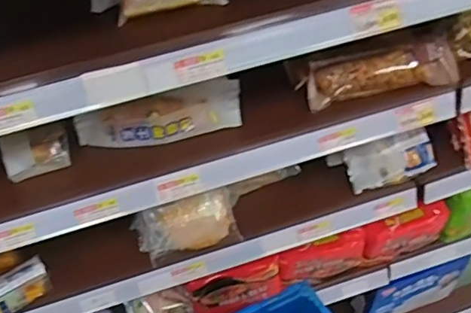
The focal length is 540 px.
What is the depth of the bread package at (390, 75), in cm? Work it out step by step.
Opposite edges: (306, 87), (456, 58)
Actual span: about 24.1 cm
Apparent span = sqrt((456 - 306)^2 + (87 - 58)^2) = 153 px
Distance from the camera = focal length * actual span / apparent span = 540 * 24.1 / 153 = 85.1 cm
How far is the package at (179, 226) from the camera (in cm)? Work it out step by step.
Opposite edges: (134, 231), (236, 200)
Actual span: about 18.8 cm
Apparent span = sqrt((236 - 134)^2 + (231 - 200)^2) = 107 px
Distance from the camera = focal length * actual span / apparent span = 540 * 18.8 / 107 = 94.9 cm
